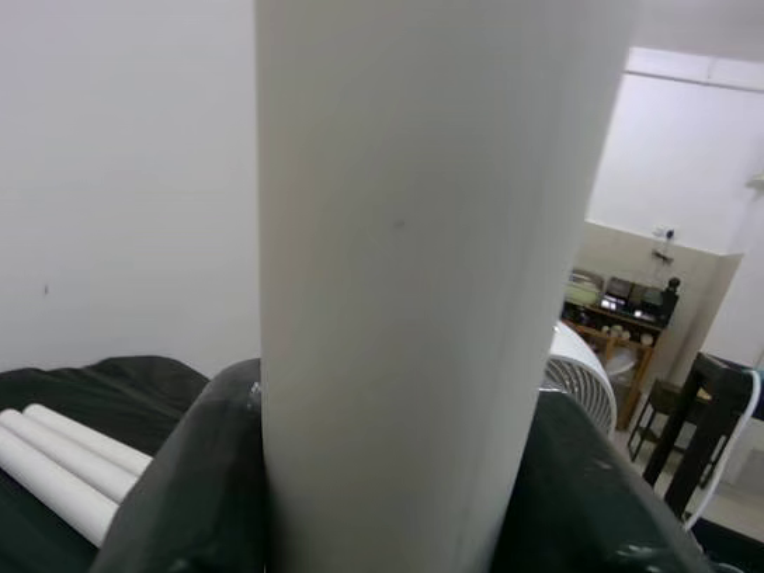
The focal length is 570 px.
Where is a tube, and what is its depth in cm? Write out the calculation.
Pixel: (63, 492)
Endpoints: (22, 486), (46, 457)
Size in pixels = √((46 − 22)² + (486 − 457)²) = 38 px
Real size ≈ 2.9 cm
Depth = focal length × real size ÷ size in pixels = 570 × 2.9 ÷ 38 = 43.5 cm
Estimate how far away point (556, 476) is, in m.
0.06
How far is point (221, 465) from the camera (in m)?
0.06
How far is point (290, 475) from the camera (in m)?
0.07
